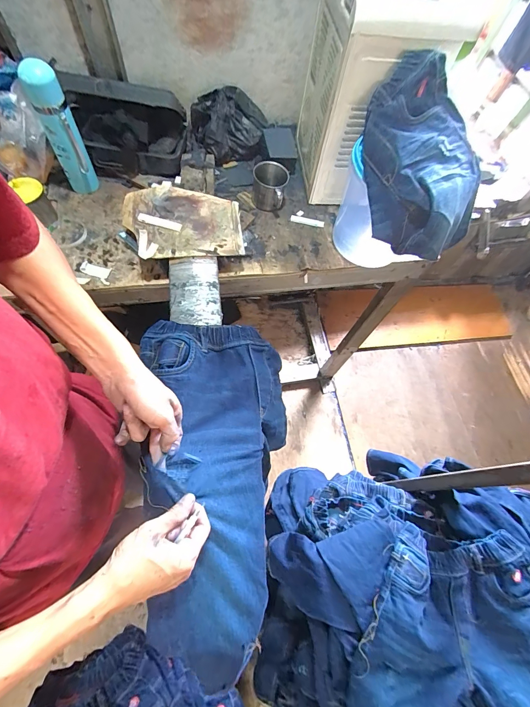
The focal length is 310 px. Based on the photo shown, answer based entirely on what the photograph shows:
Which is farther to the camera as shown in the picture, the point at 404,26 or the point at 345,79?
the point at 345,79

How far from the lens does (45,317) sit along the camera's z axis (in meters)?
0.354

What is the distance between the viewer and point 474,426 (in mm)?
1523

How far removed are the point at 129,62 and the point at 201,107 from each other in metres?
0.214

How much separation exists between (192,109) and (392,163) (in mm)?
538

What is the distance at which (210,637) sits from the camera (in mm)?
389

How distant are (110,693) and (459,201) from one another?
114.2cm

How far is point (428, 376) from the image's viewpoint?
1.626 metres

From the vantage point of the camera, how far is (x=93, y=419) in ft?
1.424

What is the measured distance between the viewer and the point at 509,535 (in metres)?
0.677

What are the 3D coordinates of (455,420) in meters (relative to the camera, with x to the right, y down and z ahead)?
(0.931, 0.335, 1.536)

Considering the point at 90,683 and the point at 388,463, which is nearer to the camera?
the point at 90,683

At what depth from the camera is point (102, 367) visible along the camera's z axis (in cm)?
36.3

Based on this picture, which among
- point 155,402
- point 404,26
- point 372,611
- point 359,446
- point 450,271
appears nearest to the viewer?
point 155,402

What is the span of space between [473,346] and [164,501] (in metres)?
1.882

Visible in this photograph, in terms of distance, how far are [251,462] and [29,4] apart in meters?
1.049

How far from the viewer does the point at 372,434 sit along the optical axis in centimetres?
146.9

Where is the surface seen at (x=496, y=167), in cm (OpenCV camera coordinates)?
(107.9, -86.2, 153.1)

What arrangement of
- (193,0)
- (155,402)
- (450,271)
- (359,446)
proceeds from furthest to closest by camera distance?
(450,271) → (359,446) → (193,0) → (155,402)

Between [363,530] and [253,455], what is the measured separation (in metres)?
0.387

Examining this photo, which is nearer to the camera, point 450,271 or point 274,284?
point 274,284

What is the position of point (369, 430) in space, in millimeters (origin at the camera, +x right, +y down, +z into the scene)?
(494, 368, 1476)

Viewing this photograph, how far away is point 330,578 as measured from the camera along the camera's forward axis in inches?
25.58
